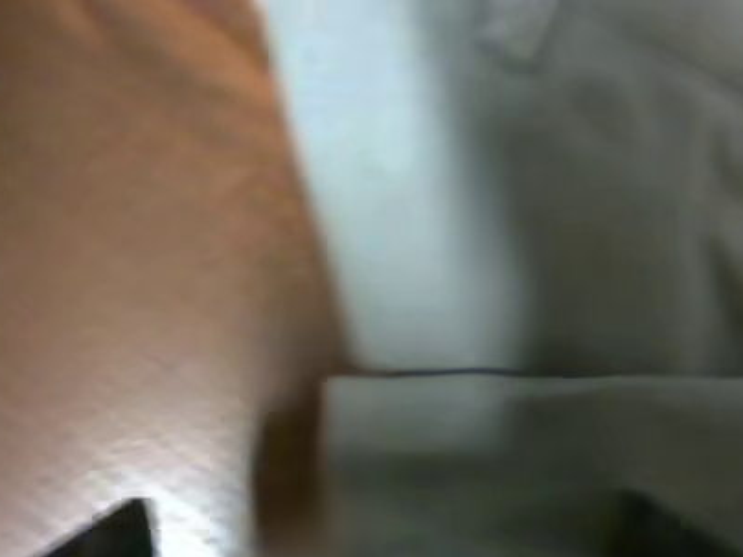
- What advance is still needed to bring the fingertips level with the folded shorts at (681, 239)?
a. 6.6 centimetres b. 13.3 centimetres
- a. 6.6 centimetres
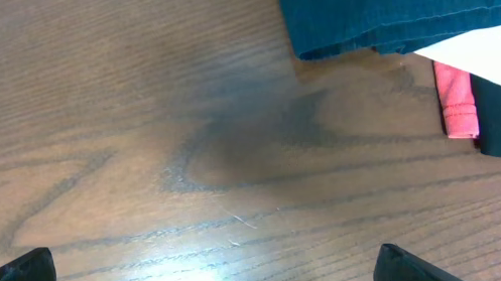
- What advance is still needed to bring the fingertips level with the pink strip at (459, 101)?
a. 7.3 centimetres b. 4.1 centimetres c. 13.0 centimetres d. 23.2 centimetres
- c. 13.0 centimetres
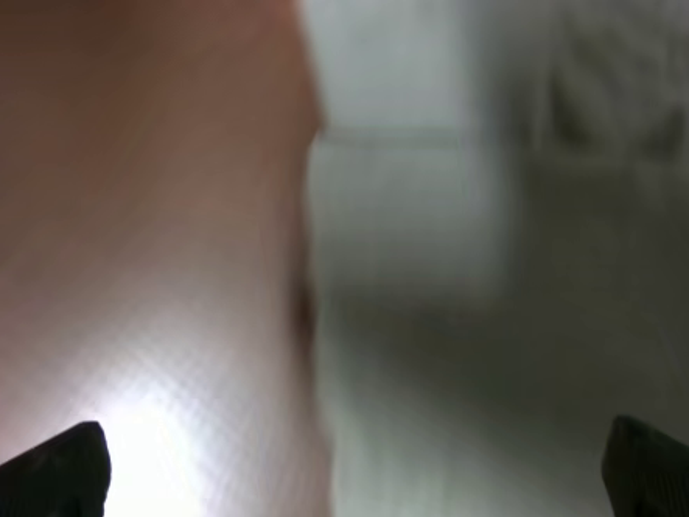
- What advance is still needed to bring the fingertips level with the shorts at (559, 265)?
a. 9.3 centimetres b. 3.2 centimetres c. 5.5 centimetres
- a. 9.3 centimetres
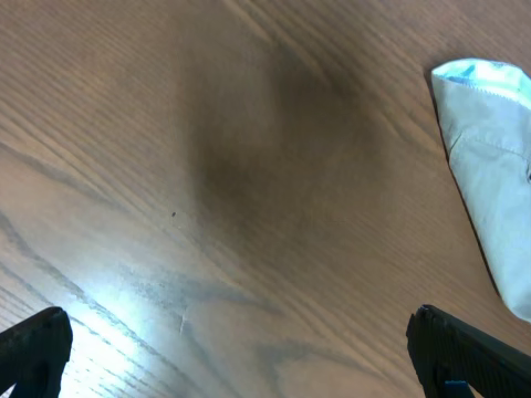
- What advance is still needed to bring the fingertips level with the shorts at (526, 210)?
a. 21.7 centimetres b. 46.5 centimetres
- a. 21.7 centimetres
